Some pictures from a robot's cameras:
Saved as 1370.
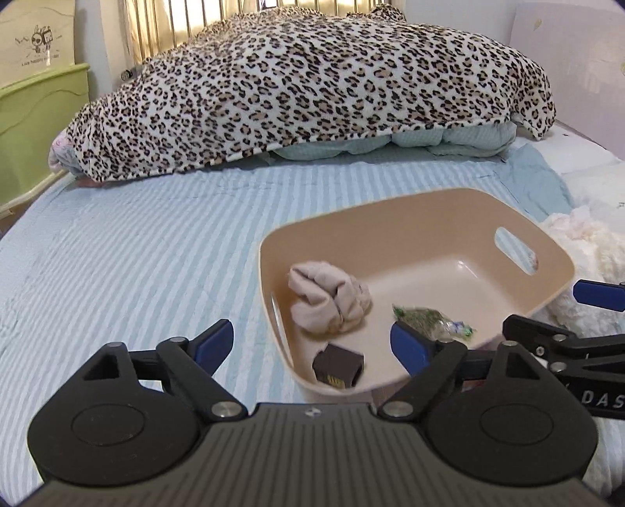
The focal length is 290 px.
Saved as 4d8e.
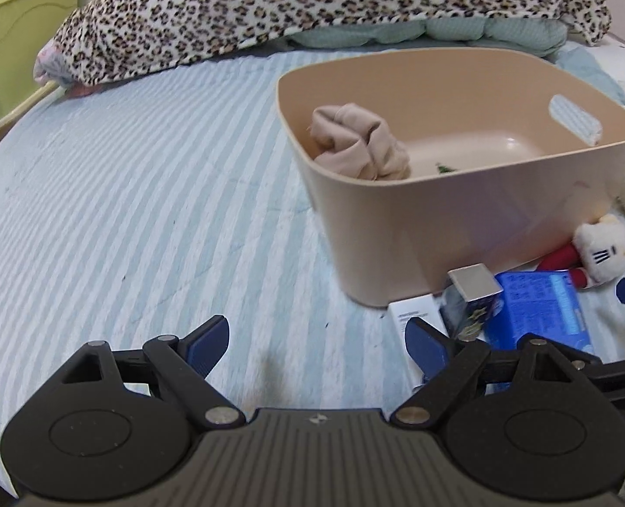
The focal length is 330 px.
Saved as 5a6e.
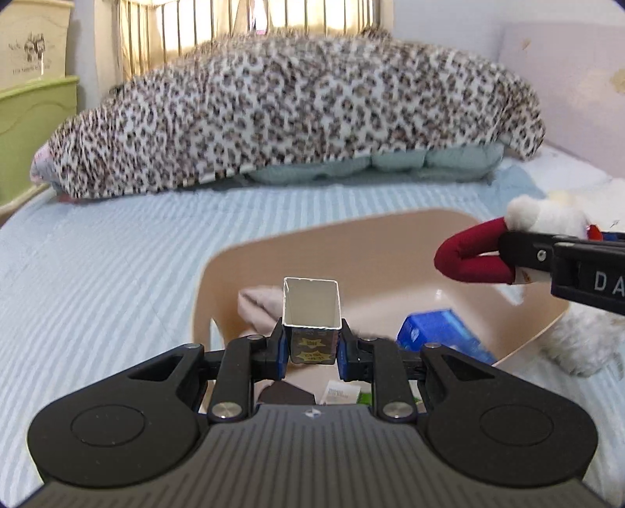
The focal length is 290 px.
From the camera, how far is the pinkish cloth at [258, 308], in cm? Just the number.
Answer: 26
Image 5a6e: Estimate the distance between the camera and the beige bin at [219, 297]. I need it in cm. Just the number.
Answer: 25
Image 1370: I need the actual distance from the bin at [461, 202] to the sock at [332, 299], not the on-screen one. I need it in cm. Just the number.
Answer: 22
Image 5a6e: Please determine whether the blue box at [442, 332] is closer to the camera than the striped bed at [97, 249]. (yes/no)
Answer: yes
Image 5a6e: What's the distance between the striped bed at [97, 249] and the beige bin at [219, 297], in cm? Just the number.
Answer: 39
